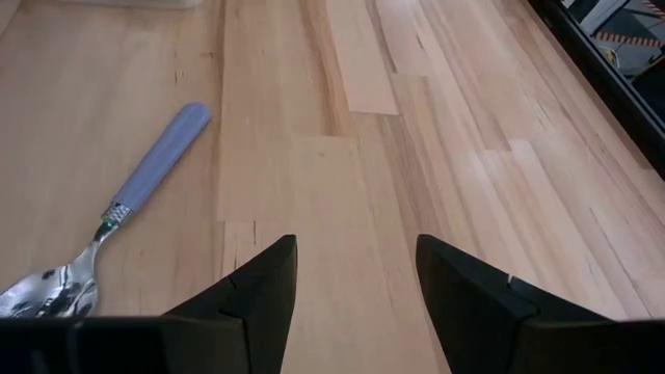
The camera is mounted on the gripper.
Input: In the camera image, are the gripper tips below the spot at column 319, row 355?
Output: no
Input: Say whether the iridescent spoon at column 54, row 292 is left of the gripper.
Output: yes
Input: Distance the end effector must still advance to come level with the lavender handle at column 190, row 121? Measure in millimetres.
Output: 116 millimetres
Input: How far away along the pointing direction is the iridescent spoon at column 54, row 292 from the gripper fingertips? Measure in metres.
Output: 0.022 metres
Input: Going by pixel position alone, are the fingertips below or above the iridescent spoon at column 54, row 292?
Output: above
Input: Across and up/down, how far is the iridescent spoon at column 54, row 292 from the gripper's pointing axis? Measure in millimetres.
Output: 129 millimetres to the left, then 36 millimetres down
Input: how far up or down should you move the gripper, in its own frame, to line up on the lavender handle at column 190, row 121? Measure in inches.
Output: 0.9 inches up
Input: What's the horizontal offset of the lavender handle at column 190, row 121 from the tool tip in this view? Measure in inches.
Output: 3.9 inches to the left
